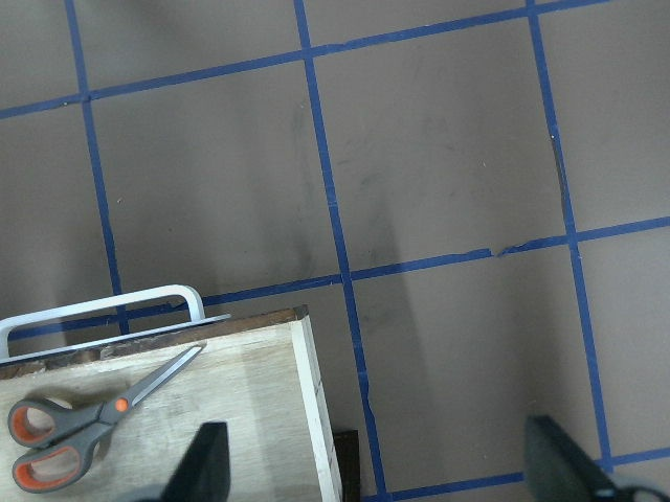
With respect to the gripper tips, the lateral displacement of the scissors located at <64, 436> is 218 mm to the left.
In the wrist view, the vertical jog that puts the tool tip in line with the scissors located at <64, 436> is 100 mm down.
Horizontally, the white handle located at <175, 290> is offset from the gripper to the left.
For the arm to point straight at the white handle located at <175, 290>, its up/down shift in the gripper's own frame is 10 mm up.
